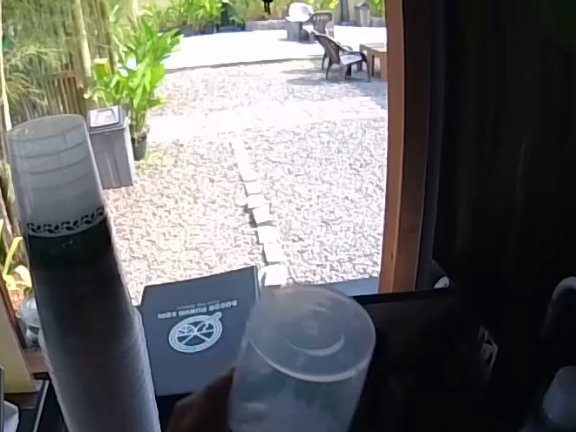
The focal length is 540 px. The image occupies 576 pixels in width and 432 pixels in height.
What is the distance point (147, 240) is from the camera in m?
3.702

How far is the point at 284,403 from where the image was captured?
1.024 ft

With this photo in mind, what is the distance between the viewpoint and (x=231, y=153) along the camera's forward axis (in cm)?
511.0

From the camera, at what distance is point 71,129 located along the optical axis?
0.331m

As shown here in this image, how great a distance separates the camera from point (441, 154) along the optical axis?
0.801 meters

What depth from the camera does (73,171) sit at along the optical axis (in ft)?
1.116

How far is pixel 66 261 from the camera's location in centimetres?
36.1
